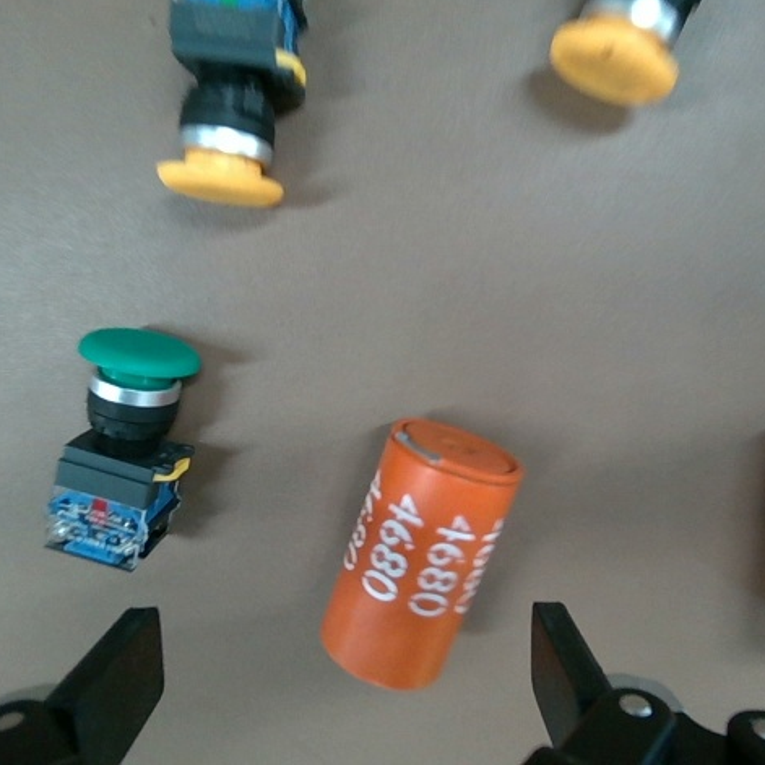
A point one quarter of the way from the green cap @ x=145, y=359 toward the yellow button @ x=618, y=62 lies on which side of the green cap @ x=145, y=359, left or right?
1) right
2) left
1) right
If the yellow button @ x=618, y=62 tows the green cap @ x=145, y=359 behind it, which way is the pair heading in the image, left or right?
1) right
2) left
1) right
